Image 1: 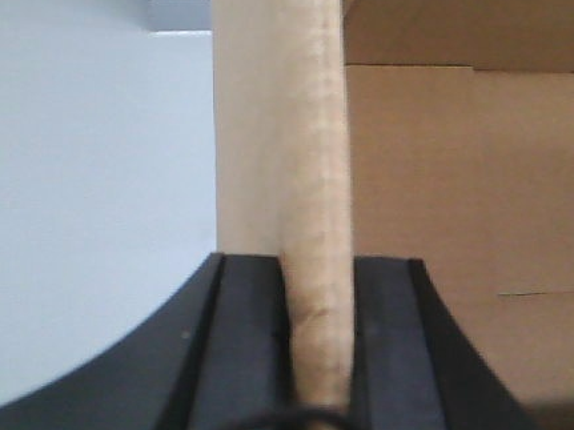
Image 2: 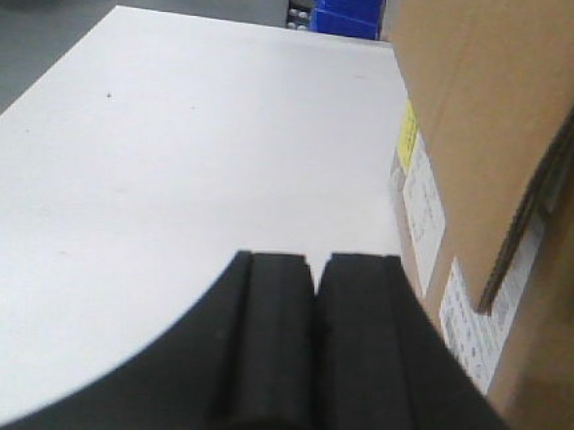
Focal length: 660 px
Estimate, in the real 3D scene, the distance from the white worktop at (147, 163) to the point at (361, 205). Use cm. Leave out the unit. 15.3
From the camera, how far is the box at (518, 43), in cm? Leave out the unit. 20.9
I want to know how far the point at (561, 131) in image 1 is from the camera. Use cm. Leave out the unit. 37.1
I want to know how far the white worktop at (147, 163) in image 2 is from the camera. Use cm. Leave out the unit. 46.4
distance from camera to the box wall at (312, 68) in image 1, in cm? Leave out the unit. 10.3
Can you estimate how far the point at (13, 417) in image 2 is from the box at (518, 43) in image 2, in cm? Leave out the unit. 24.0
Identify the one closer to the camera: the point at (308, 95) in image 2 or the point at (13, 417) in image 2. point at (13, 417) in image 2
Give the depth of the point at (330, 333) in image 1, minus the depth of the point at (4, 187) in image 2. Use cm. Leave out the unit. -32.5
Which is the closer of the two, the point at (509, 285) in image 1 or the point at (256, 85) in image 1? point at (256, 85) in image 1
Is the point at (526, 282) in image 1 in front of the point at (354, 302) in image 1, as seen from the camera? no
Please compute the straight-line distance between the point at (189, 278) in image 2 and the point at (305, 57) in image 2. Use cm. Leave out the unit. 39.3
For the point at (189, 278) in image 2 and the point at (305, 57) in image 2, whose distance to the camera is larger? point at (305, 57) in image 2
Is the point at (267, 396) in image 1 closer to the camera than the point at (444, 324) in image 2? yes
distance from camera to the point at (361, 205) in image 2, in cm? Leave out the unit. 45.3
